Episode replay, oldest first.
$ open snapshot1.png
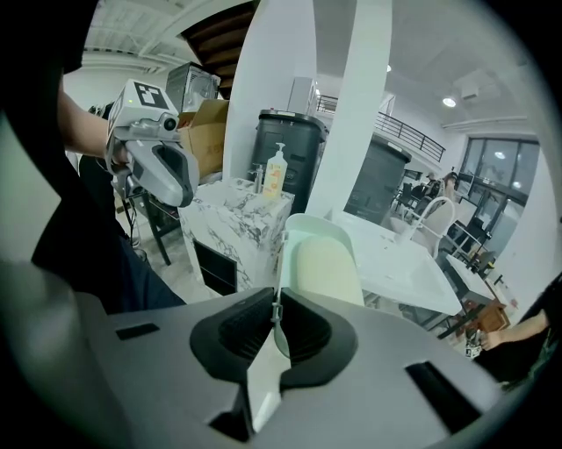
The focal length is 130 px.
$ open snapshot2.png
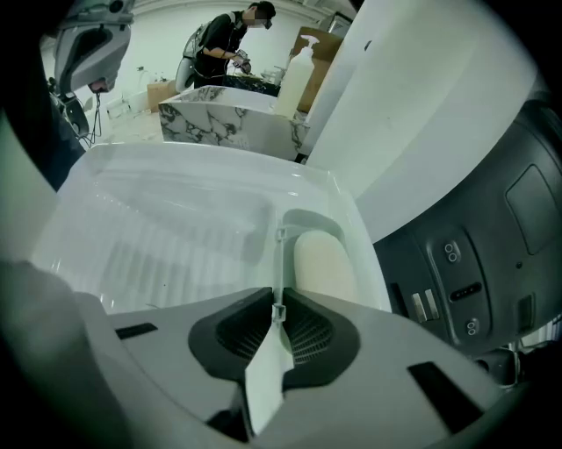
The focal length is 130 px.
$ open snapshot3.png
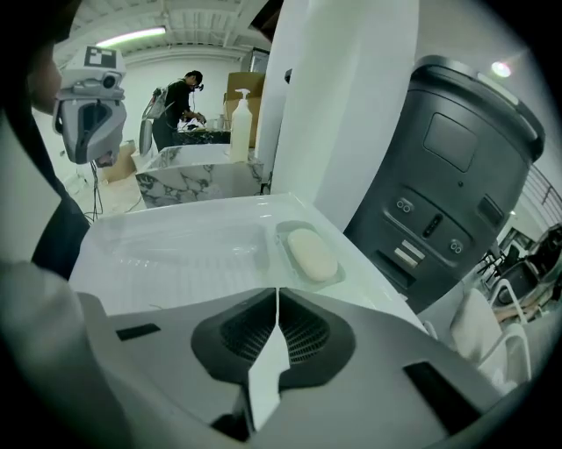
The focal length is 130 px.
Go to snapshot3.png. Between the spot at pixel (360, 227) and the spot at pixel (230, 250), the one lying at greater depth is the spot at pixel (360, 227).
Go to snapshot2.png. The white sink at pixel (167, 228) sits 130 mm from the camera.
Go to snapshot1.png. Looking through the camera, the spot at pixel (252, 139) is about 1162 mm away.
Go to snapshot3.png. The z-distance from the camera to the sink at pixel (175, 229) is 184 mm.
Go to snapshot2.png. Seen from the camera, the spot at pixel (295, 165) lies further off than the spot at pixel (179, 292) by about 75 mm.
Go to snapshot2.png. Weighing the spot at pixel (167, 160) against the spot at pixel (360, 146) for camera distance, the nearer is the spot at pixel (167, 160).
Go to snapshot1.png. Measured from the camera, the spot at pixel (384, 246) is 599 mm away.
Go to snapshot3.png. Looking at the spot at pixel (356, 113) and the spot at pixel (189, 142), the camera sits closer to the spot at pixel (356, 113).
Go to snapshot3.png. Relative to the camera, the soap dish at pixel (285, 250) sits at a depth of 200 mm.
